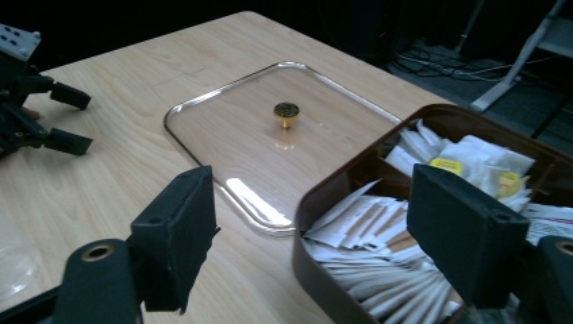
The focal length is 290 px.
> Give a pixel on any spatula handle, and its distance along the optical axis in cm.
not in frame
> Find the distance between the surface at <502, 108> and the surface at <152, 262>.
197.1 cm
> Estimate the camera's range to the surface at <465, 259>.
7.2 cm
